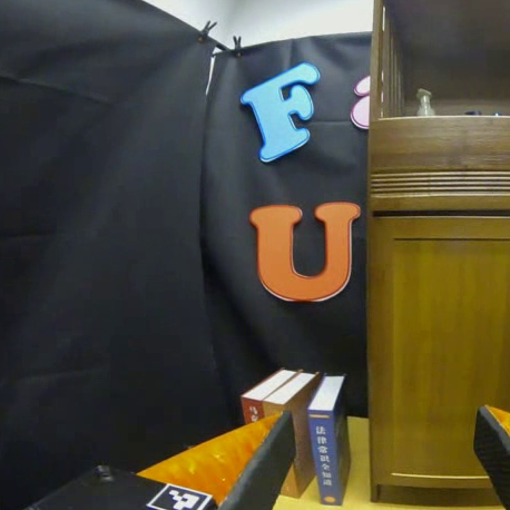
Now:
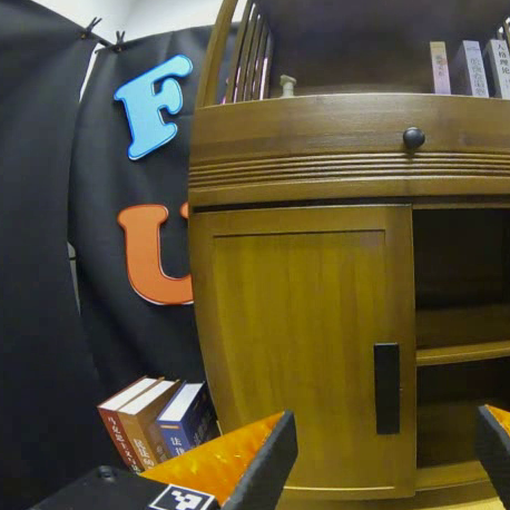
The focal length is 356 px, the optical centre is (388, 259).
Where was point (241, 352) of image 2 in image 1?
[408, 346]
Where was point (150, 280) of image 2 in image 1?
[281, 276]
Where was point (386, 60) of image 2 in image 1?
[509, 77]
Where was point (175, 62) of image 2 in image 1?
[301, 70]
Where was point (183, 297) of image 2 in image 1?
[314, 295]
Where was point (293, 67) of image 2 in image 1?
[424, 80]
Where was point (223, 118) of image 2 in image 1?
[401, 131]
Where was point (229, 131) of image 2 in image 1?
[409, 144]
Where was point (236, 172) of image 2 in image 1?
[416, 182]
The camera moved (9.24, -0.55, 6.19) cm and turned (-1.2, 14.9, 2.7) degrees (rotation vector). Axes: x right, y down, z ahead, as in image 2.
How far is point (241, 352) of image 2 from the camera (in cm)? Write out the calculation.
Match in image 1: (408, 346)
Lens distortion: too large to triangulate
Depth: about 39.5 cm
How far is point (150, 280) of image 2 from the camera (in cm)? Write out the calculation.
Match in image 1: (281, 276)
Lens distortion: too large to triangulate
Depth: about 76.3 cm
